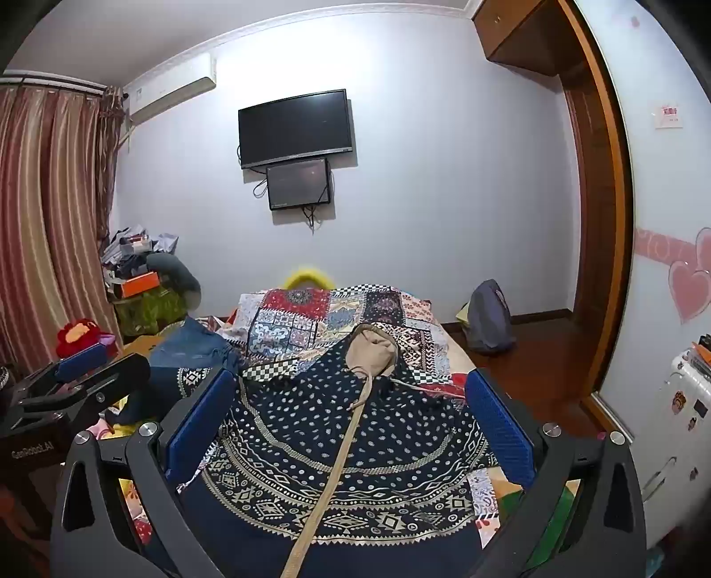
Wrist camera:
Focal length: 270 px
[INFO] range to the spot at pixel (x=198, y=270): 1.88 m
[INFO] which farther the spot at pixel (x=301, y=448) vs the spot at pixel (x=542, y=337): The spot at pixel (x=542, y=337)
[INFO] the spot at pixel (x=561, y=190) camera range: 1.51 m
